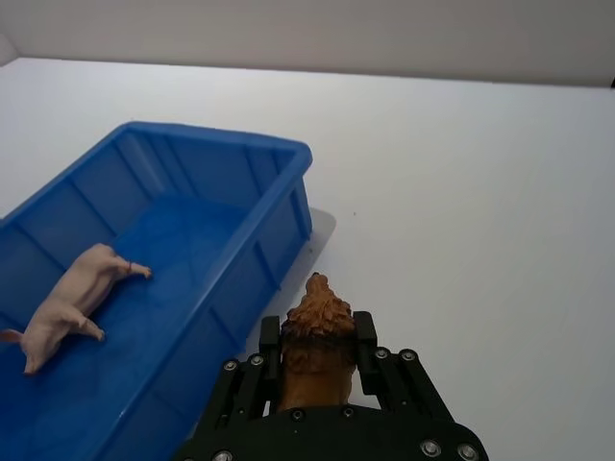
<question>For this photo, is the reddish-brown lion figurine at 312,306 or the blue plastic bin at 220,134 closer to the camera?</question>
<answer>the reddish-brown lion figurine</answer>
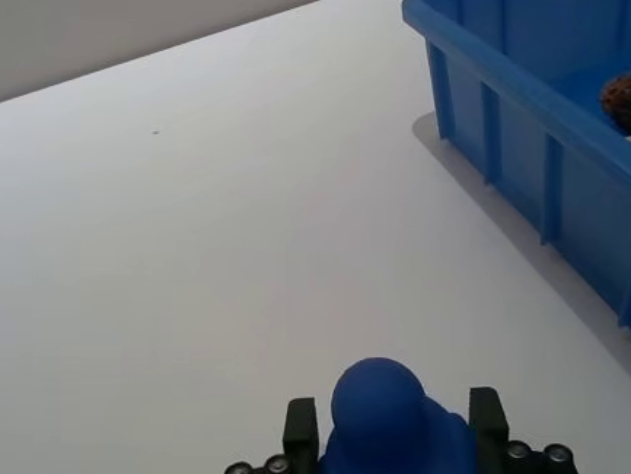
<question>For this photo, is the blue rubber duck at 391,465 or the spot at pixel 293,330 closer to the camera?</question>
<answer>the blue rubber duck at 391,465</answer>
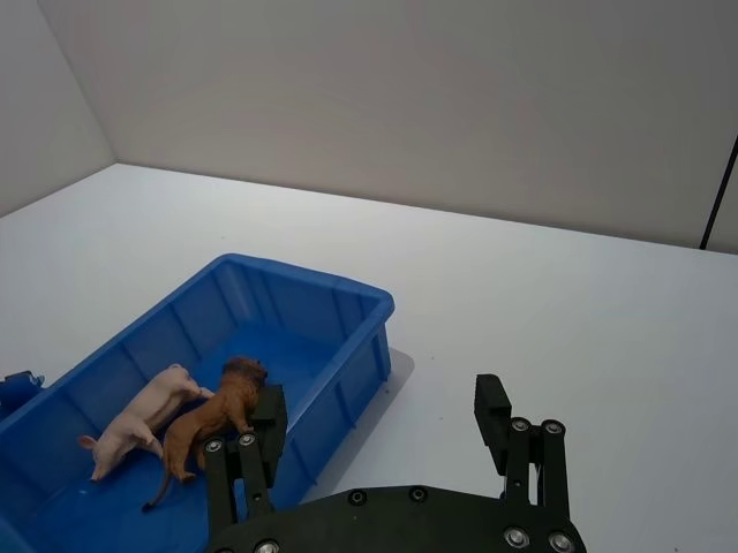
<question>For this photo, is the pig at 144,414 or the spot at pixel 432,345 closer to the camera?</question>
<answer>the pig at 144,414</answer>
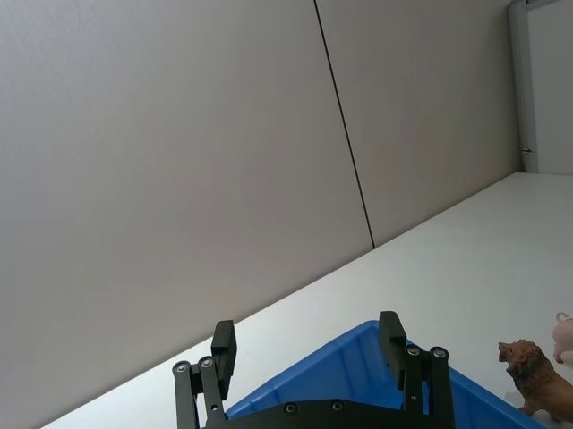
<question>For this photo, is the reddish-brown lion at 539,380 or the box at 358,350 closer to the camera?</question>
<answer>the reddish-brown lion</answer>
